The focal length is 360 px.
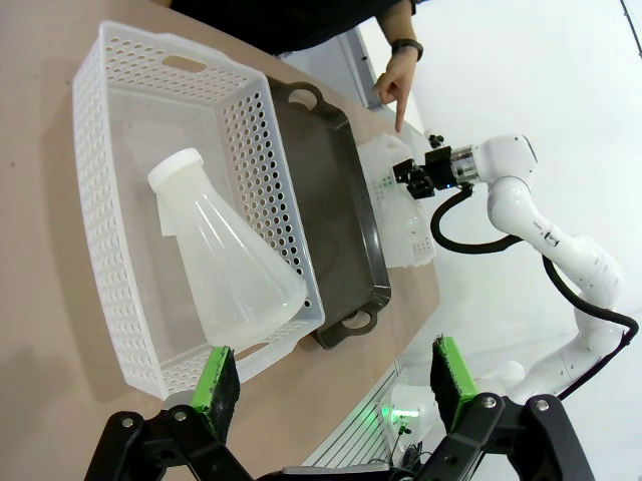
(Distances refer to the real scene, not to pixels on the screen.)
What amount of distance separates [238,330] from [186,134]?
22.0 centimetres

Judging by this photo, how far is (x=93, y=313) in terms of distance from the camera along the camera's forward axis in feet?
0.795

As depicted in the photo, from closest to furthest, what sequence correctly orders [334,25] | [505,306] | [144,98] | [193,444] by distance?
1. [193,444]
2. [144,98]
3. [334,25]
4. [505,306]

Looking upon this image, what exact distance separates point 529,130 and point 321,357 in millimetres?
1542

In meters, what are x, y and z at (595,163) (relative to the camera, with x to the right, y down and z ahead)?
(1.273, -0.379, 1.312)

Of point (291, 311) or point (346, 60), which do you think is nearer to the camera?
point (291, 311)

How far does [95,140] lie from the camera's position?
0.215 m

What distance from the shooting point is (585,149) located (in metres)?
1.327

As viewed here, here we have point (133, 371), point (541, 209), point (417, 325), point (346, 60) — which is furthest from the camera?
point (541, 209)

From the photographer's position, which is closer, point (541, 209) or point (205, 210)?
point (205, 210)

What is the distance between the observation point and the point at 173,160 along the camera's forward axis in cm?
28.1

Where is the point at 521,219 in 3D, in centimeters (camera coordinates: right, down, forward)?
(37.5, -4.8, 60.9)

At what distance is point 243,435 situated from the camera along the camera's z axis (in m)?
0.345

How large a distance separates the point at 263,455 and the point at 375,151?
23.44 inches

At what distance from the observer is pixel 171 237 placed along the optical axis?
325mm

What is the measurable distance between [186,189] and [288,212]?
126 millimetres

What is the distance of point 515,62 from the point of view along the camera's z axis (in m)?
1.428

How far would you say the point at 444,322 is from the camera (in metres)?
1.790

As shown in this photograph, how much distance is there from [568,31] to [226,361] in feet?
6.498

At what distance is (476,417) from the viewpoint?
90 mm

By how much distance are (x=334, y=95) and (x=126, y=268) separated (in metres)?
0.643

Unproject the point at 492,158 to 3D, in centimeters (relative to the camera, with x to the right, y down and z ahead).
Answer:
(34.4, -17.4, 66.1)

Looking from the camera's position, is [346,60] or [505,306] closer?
[346,60]
